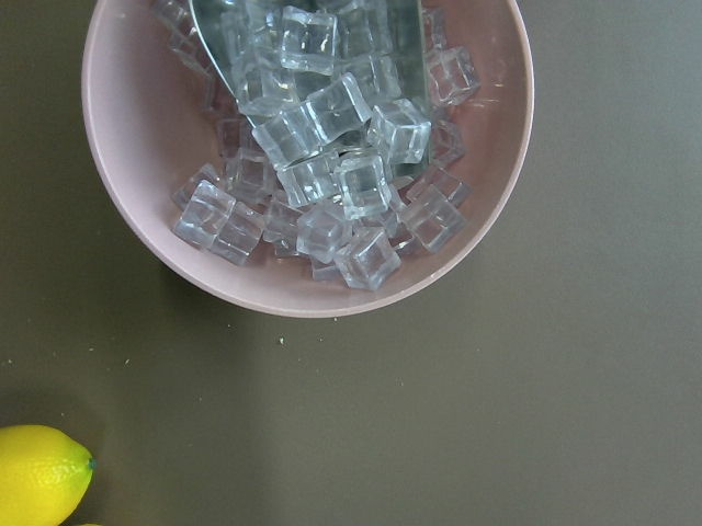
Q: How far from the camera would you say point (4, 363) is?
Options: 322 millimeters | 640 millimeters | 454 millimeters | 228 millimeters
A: 322 millimeters
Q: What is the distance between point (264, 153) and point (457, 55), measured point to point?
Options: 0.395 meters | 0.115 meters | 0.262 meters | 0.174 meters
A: 0.115 meters
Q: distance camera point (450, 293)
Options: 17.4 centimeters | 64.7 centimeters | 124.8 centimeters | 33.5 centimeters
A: 33.5 centimeters
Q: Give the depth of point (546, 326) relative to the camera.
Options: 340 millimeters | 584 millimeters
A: 340 millimeters
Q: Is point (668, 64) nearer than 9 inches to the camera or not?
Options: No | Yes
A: No
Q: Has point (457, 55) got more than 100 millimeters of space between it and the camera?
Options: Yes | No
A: Yes
